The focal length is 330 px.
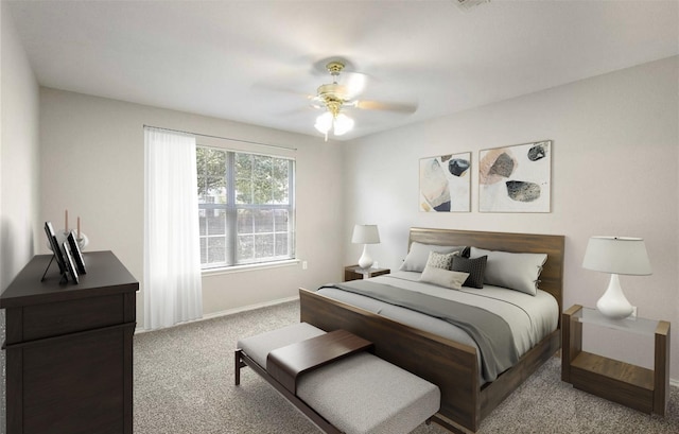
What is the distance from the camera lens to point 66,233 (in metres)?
1.86

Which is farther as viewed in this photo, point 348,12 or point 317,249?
point 317,249

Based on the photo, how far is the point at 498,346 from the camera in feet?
7.10

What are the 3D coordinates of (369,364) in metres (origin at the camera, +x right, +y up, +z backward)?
(0.19, -0.94, -2.11)

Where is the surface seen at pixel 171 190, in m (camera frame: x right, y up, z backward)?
(-1.95, 0.31, -3.81)

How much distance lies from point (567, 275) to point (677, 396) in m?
1.08

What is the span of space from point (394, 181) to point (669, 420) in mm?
3412

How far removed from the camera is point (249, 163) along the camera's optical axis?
4.57 m

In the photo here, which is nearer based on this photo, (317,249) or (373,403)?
(373,403)

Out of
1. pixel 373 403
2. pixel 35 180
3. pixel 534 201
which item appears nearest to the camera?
pixel 373 403

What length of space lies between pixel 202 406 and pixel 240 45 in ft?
8.37

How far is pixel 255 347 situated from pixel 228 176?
2625 millimetres

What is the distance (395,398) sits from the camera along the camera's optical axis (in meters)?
1.76

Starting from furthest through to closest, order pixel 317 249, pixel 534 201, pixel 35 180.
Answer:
pixel 317 249 > pixel 534 201 > pixel 35 180

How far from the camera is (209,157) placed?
4.23 meters

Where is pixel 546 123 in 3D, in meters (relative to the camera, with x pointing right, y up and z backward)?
(2.03, 0.91, -3.22)

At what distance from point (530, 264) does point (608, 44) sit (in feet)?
6.02

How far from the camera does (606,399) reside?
2.37 m

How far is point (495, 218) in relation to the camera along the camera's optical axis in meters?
3.62

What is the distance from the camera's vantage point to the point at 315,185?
5.16 metres

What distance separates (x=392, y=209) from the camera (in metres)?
4.73

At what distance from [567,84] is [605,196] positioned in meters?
1.10
